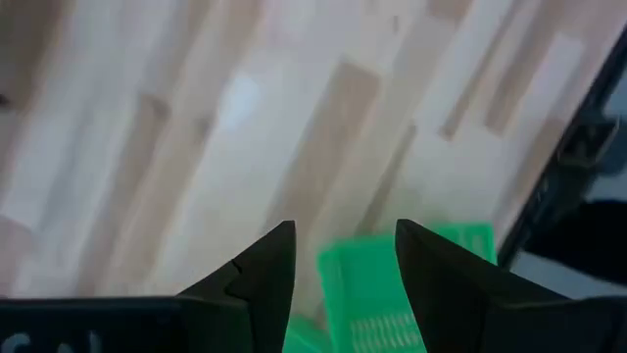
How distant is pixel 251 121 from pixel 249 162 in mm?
42

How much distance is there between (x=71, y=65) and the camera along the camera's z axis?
12.54 inches

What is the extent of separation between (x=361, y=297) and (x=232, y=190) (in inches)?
7.00

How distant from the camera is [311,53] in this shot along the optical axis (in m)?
0.315

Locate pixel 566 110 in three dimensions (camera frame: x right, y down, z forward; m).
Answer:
(0.255, -0.071, 0.319)

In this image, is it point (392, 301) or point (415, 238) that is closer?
point (415, 238)

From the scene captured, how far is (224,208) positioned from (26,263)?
0.749 ft

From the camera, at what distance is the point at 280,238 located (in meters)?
0.089

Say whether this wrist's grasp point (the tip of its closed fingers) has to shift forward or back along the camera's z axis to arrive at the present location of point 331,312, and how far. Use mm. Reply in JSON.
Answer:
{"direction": "forward", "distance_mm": 181}

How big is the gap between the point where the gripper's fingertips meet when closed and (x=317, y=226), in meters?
0.229

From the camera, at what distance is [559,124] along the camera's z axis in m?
0.321

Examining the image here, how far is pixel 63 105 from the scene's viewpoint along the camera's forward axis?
32.3 centimetres

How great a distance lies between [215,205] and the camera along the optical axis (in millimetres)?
334

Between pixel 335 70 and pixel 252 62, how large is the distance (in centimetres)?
8.4

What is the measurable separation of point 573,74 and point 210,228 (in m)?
0.404

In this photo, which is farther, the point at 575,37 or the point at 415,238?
the point at 575,37

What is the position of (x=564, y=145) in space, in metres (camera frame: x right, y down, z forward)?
(0.247, -0.034, 0.312)

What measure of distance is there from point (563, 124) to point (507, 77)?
76mm

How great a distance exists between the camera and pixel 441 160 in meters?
0.327

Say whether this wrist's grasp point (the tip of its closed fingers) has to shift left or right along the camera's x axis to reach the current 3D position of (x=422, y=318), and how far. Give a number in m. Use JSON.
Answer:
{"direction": "right", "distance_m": 0.019}

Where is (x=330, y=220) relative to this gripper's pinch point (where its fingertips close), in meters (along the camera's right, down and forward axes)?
(0.005, 0.024, 0.226)

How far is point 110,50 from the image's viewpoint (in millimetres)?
317

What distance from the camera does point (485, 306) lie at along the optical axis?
59 mm

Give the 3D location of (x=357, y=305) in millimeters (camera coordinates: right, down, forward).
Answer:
(44, 134, 338)
